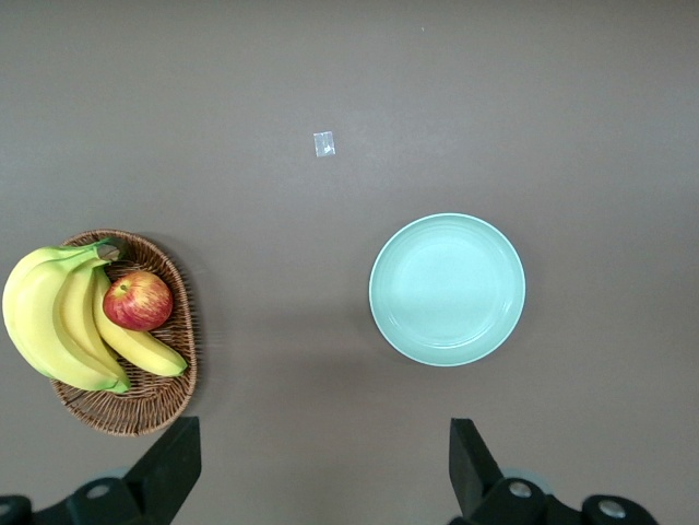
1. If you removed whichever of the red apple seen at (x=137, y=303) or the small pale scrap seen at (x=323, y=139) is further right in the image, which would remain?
the red apple
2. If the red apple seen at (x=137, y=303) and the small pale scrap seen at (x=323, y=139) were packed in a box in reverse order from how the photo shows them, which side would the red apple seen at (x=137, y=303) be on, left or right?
right
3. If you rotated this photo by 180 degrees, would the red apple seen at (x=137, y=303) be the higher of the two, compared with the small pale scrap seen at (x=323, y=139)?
yes
